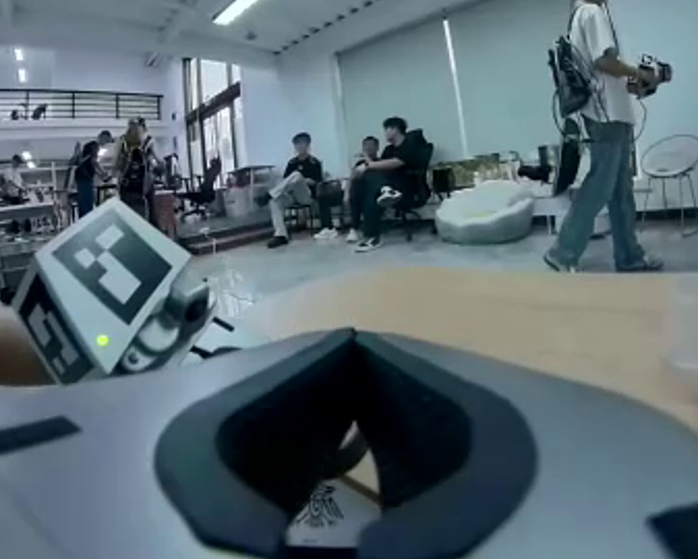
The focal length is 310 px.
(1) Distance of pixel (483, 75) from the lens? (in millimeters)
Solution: ~2619 millimeters
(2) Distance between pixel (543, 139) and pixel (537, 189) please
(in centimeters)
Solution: ~54.7 centimeters
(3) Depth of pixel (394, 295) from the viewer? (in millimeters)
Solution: ~568 millimeters
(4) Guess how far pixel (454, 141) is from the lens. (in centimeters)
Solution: ~311.8 centimeters
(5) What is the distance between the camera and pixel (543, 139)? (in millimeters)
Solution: ~2555 millimeters
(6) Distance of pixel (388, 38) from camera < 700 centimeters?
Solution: yes
